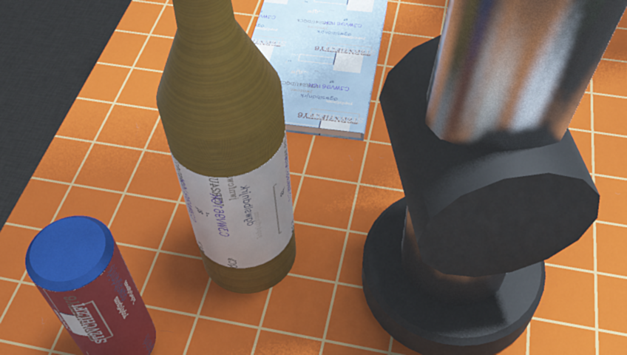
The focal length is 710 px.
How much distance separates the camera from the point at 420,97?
0.412 metres

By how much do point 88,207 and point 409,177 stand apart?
1.054ft

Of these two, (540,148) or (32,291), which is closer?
(540,148)

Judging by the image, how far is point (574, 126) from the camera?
64.9cm

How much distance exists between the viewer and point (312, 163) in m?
0.631

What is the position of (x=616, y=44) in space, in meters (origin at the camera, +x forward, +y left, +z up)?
(0.712, -0.303, 0.133)

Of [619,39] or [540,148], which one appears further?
[619,39]

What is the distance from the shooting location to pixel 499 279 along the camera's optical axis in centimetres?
49.5

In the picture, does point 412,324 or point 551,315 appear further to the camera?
point 551,315

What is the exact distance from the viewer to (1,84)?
5.408 feet

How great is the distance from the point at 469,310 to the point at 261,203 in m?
0.168

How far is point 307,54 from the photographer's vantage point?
2.295 ft

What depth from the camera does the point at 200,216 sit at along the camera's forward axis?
482 mm

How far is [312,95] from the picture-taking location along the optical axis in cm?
66.6

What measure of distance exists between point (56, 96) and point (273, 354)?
126.9 centimetres

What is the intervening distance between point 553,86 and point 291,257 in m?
0.281

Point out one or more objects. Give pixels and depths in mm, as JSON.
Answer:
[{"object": "can", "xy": [90, 287], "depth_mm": 420}]

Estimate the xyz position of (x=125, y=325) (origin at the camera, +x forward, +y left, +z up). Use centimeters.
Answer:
(47.2, 12.5, -9.8)
